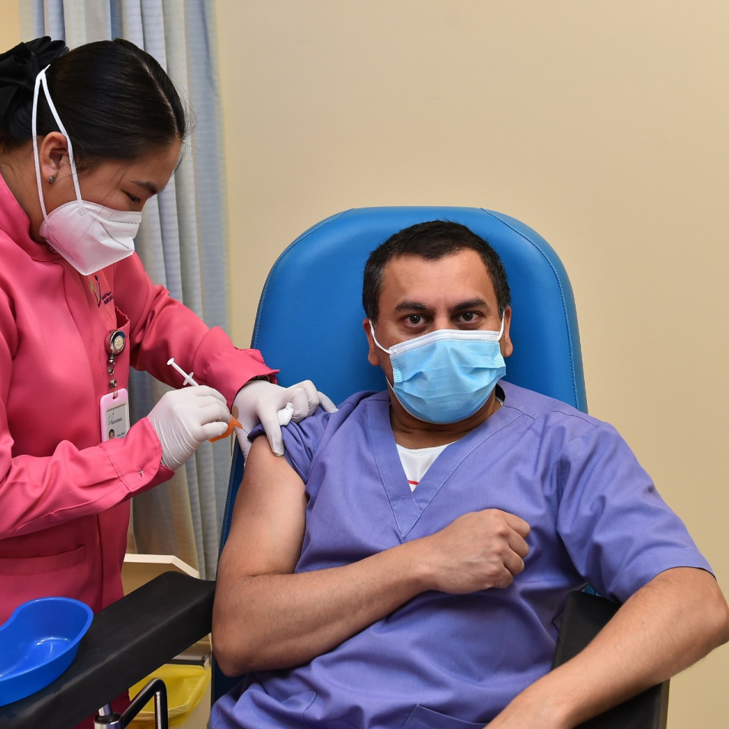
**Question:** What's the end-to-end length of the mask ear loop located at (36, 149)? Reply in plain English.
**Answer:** around 0.16 meters

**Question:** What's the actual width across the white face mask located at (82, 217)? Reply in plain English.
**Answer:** Around 0.11 meters, I'd say.

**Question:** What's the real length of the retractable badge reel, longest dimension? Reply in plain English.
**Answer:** About 0.13 meters.

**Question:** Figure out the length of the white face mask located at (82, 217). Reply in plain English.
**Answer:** Looks like 0.23 meters.

